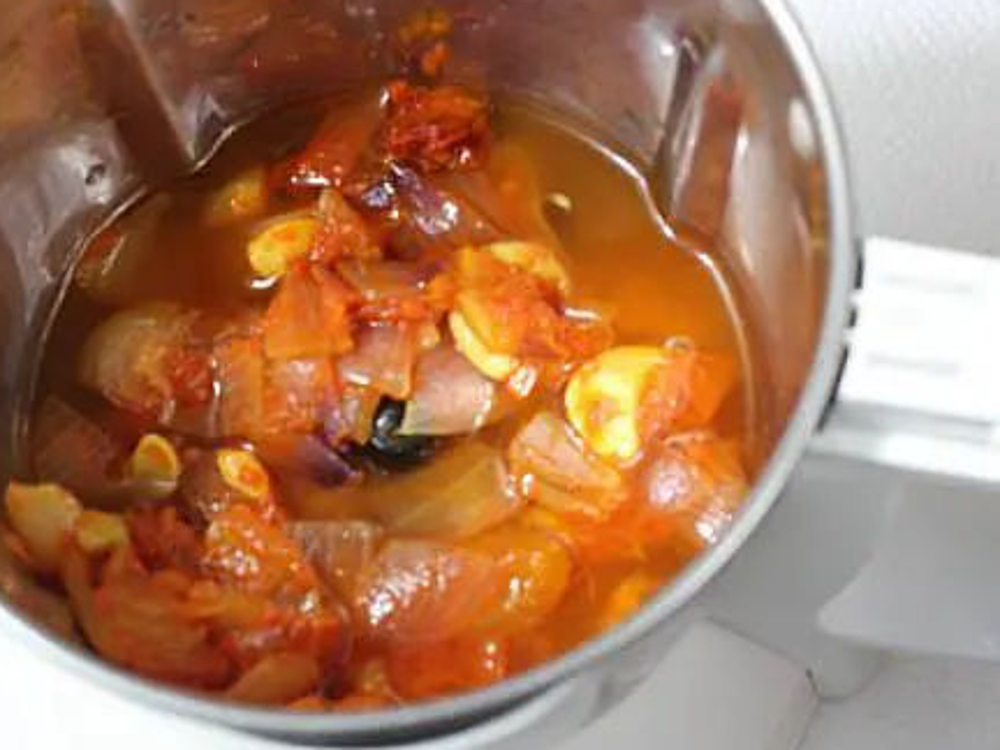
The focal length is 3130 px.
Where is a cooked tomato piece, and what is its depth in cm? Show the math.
Position in the image: (521, 311)
Endpoints: (459, 276), (596, 353)
Span in the image = sqrt((596 - 459)^2 + (353 - 276)^2) = 157 px
Physical span: about 1.8 cm
Distance = focal length * physical span / span in the image = 3130 * 1.8 / 157 = 35.9 cm
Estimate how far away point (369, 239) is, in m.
0.37
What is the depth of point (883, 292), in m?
0.31
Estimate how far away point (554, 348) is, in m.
0.36
